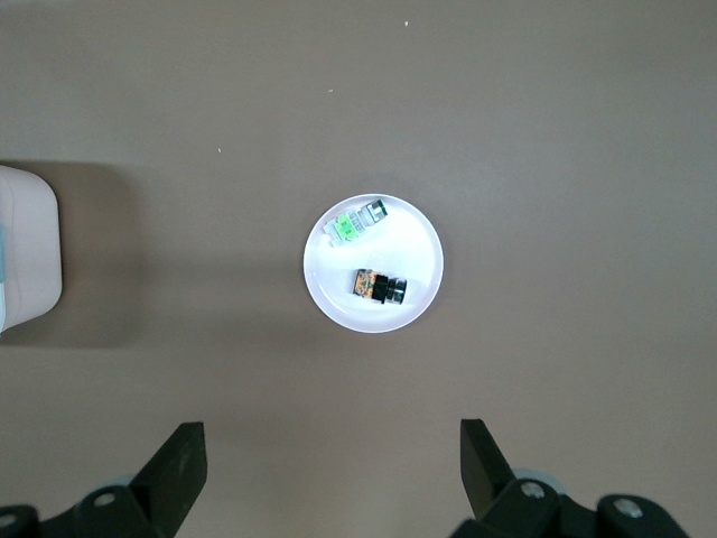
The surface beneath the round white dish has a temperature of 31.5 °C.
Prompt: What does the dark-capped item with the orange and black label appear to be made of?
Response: It appears to be made of plastic or glass, with a printed label around it.

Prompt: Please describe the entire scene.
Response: A round white dish rests on a plain greyish-brown surface and holds two small labelled containers, one with a green label and one with an orange and black label. Part of a white, rounded object is visible at the left edge, casting a shadow to its right. Two black gripper fingers extend into view from the bottom corners.

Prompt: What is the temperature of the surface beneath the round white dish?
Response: 31.5 °C

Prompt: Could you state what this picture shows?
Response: The picture shows an overhead view of a round white dish holding two small labelled containers, with a white object at the left edge and black gripper fingers below.

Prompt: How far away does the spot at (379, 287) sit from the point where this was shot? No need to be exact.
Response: 22 in

